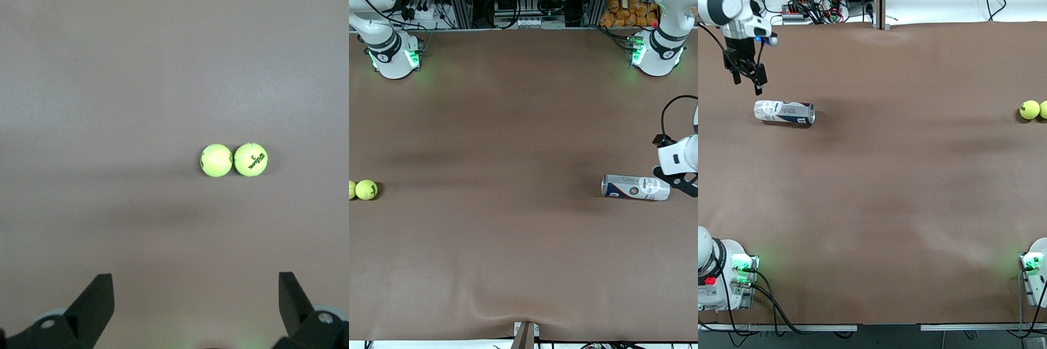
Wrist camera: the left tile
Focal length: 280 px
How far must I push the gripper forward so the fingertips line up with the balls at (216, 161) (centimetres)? about 40.1 centimetres
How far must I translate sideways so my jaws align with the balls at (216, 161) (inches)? right by 0.8 inches
